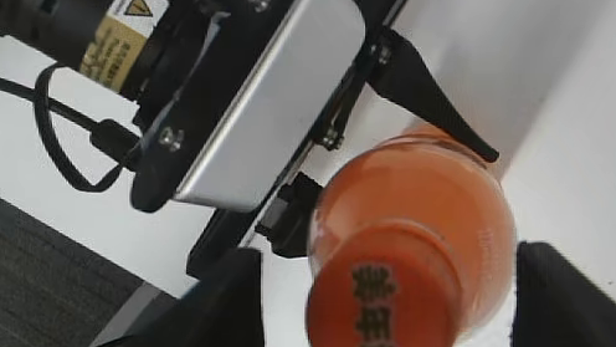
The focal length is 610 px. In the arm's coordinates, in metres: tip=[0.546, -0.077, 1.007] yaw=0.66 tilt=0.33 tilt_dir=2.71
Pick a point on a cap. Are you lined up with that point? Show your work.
Cap: pixel (383, 317)
Going straight down, the gripper lands at: (389, 293)
Gap right in the picture ~ 0.000 m
Gap up in the picture ~ -0.001 m
Picture right, in the arm's axes = (cos(yaw), sin(yaw)) = (cos(0.66), sin(0.66)) = (0.790, 0.613)
Picture up, in the arm's axes = (-sin(yaw), cos(yaw)) = (-0.613, 0.790)
Move = gap right * picture right + gap up * picture up = 0.000 * (0.790, 0.613) + (-0.001) * (-0.613, 0.790) = (0.001, -0.001) m
Goal = tip + move = (0.546, -0.077) + (0.001, -0.001) = (0.547, -0.078) m
Distance to move = sqrt(0.001**2 + (-0.001)**2) = 0.001 m
Lined up (within 0.02 m)? 0.001 < 0.02, so yes
